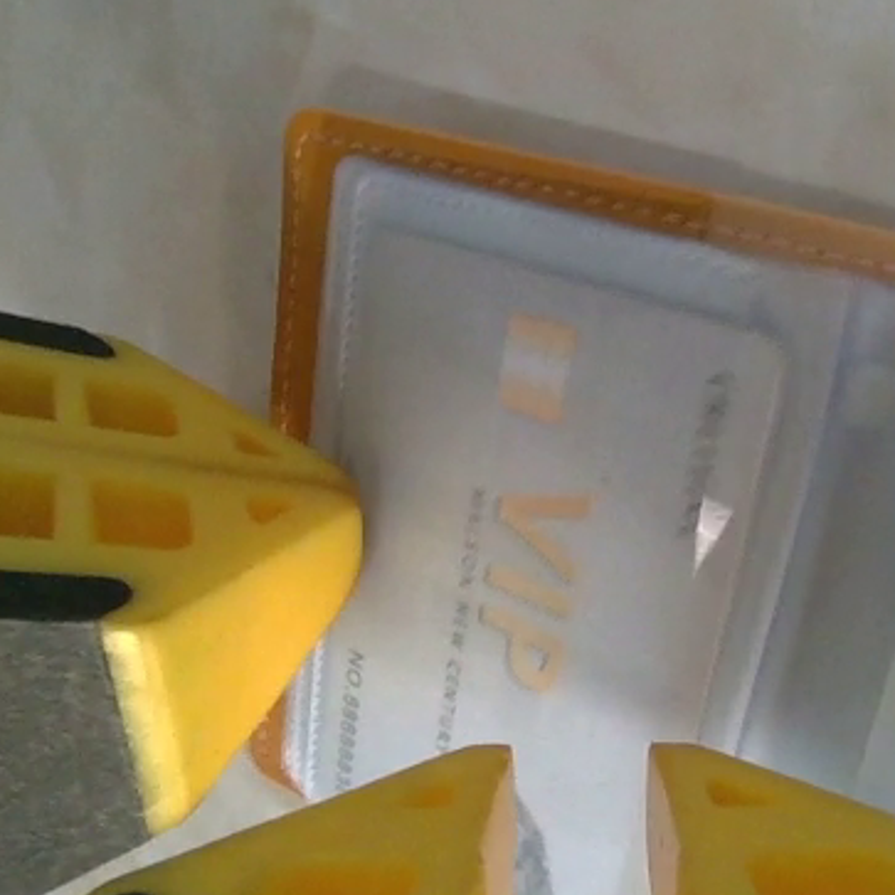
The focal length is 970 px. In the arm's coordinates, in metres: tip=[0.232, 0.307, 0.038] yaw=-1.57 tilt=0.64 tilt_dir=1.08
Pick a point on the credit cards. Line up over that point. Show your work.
Credit cards: at (578, 538)
Where the gripper would land: (673, 716)
Gap right in the image: about -0.013 m
Gap up in the image: about 0.019 m
Image right, in the arm's axes = (cos(yaw), sin(yaw)) = (cos(-1.57), sin(-1.57)) = (0.001, -1.000)
Image up, in the arm's axes = (-sin(yaw), cos(yaw)) = (1.000, 0.001)
Move = gap right * image right + gap up * image up = -0.013 * (0.001, -1.000) + 0.019 * (1.000, 0.001) = (0.019, 0.013) m
Target = tip + move = (0.232, 0.307) + (0.019, 0.013) = (0.251, 0.320) m
Distance to move = sqrt(0.019^2 + 0.013^2) = 0.023 m
Lined up before the move (within 0.02 m)? 0.023 >= 0.02, so no
